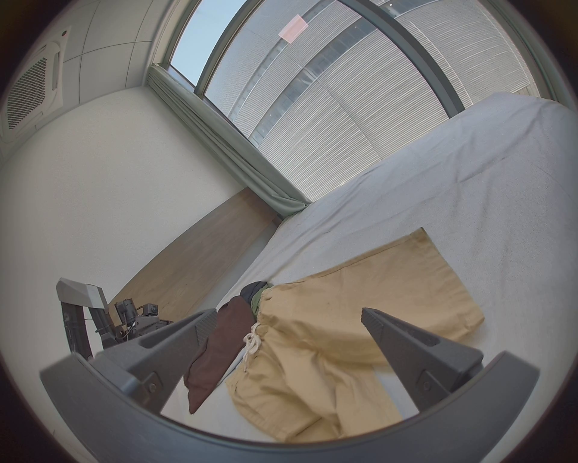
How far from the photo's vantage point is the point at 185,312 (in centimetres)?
74.3

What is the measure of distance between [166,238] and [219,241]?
1.204 ft

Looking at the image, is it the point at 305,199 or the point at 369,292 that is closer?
the point at 369,292

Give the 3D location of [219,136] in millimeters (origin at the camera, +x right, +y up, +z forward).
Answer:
(-569, 803, 1123)

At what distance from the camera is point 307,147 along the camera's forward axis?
1116 millimetres

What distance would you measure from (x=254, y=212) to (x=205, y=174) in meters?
0.544

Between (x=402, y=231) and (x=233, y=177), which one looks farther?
(x=233, y=177)

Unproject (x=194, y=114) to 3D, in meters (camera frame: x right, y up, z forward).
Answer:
(-0.829, 1.052, 1.053)

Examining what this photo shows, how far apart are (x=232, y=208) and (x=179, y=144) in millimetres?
780

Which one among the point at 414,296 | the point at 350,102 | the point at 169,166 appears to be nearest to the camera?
the point at 414,296

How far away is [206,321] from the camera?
7.7 centimetres

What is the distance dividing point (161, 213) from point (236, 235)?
0.563 metres

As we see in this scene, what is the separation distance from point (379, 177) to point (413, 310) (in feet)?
2.156

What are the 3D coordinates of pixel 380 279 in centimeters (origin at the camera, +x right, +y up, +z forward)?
(17.9, -9.1, 26.7)

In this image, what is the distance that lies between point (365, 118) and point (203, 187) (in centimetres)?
127.5

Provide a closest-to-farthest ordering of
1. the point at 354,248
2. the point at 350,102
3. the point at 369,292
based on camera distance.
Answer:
the point at 369,292, the point at 354,248, the point at 350,102

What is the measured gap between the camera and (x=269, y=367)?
259 mm

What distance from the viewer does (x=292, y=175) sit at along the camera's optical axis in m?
1.305

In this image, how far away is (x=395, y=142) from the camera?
31.57 inches

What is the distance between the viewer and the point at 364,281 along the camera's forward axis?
0.292 meters

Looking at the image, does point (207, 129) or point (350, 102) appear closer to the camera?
point (350, 102)

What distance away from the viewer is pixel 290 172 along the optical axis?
1297mm

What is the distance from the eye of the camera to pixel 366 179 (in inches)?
30.12
